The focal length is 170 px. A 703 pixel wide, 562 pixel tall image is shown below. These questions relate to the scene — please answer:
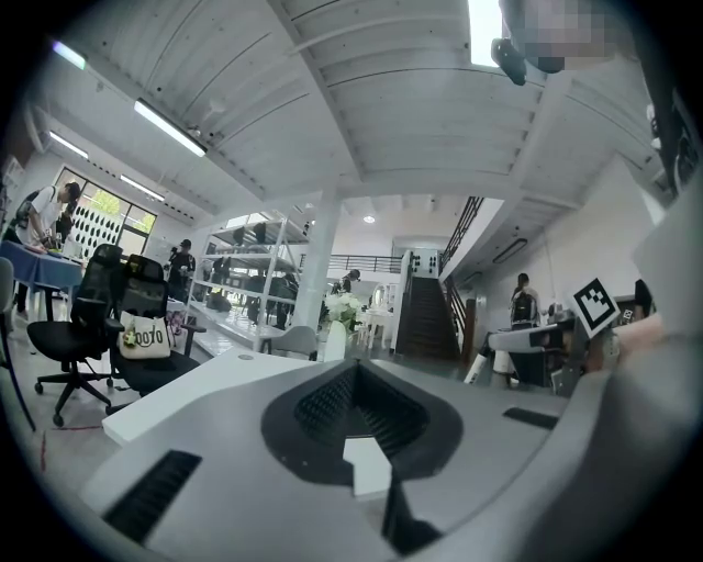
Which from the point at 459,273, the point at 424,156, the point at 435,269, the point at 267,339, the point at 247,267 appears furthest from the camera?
the point at 435,269

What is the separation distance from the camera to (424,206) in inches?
285.74

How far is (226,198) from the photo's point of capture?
290.0 centimetres

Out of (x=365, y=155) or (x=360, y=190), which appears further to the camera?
(x=360, y=190)

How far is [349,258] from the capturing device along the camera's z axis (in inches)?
323.39

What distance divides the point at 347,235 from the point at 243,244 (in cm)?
664.6

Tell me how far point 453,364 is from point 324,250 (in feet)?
9.568

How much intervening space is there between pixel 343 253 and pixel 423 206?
15.137ft

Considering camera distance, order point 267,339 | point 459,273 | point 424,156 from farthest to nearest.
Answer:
1. point 459,273
2. point 424,156
3. point 267,339

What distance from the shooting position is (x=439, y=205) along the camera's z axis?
22.536 feet

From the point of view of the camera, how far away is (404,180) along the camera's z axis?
1.931m

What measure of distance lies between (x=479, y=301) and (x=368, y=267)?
4900 mm

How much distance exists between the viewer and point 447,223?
23.767 ft

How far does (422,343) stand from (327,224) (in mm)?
3442

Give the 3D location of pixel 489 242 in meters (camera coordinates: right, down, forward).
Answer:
(2.979, -0.846, 2.994)

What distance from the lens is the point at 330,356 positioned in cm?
58.0

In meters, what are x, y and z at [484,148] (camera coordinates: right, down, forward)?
(1.485, -1.491, 1.273)

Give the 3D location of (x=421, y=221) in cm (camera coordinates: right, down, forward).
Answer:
(337.1, -295.2, 763.9)

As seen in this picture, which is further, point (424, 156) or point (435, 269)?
point (435, 269)

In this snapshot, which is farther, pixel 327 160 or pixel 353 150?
pixel 327 160

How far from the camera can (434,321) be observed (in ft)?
14.743

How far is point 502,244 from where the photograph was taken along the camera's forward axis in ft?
9.515

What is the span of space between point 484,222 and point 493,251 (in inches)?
64.47
